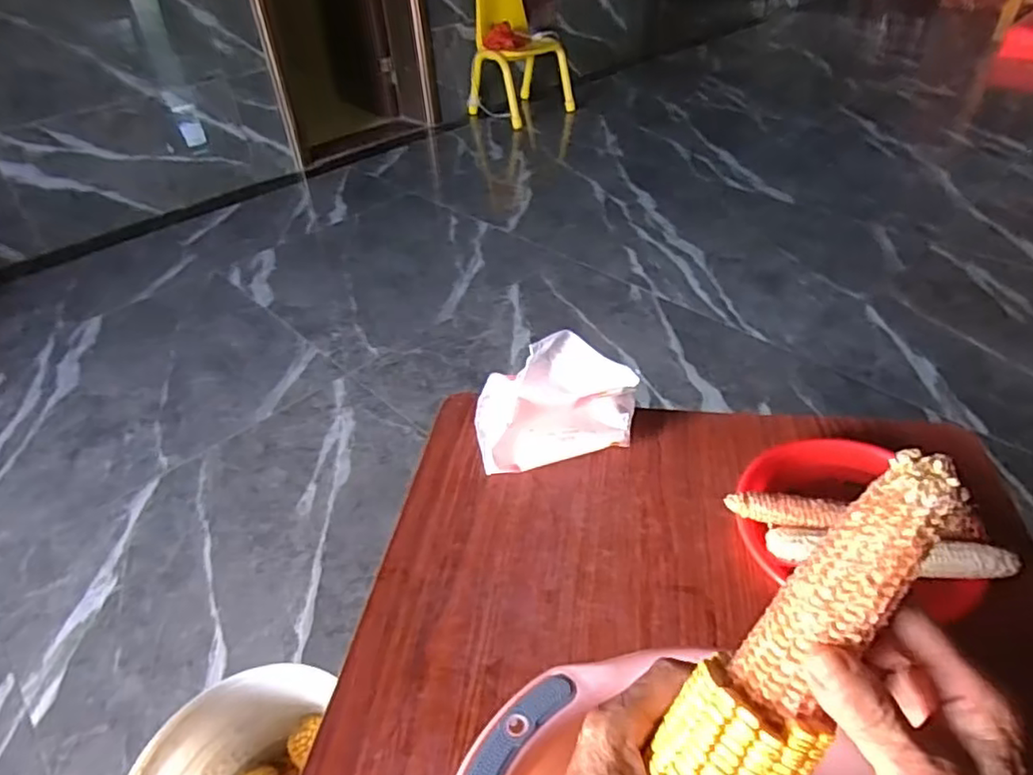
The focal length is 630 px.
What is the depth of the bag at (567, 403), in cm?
66.6
